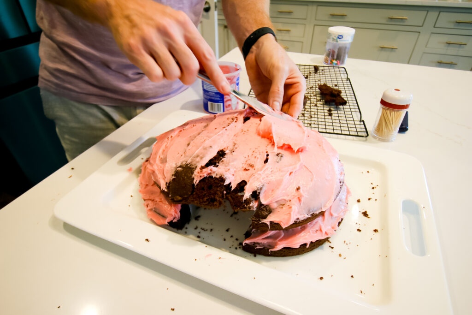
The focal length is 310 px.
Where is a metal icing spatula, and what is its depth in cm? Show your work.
Location: (250, 101)
Endpoints: (197, 74), (286, 120)
Size in the image = sqrt((286 - 197)^2 + (120 - 74)^2) = 100 px
Physical size ≈ 11.4 cm
Distance = focal length * physical size / size in the image = 310 * 11.4 / 100 = 35.3 cm
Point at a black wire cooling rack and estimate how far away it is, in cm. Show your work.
Location: (327, 111)
Endpoints: (303, 64), (357, 136)
Size in the image = sqrt((357 - 303)^2 + (136 - 64)^2) = 90 px
Physical size ≈ 15.3 cm
Distance = focal length * physical size / size in the image = 310 * 15.3 / 90 = 52.7 cm
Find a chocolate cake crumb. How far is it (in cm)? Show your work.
Location: (331, 95)
Endpoints: (318, 85), (345, 104)
Size in the image = sqrt((345 - 318)^2 + (104 - 85)^2) = 33 px
Physical size ≈ 5.8 cm
Distance = focal length * physical size / size in the image = 310 * 5.8 / 33 = 54.5 cm
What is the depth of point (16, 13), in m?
0.552
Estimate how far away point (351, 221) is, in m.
0.335
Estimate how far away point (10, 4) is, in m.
0.539
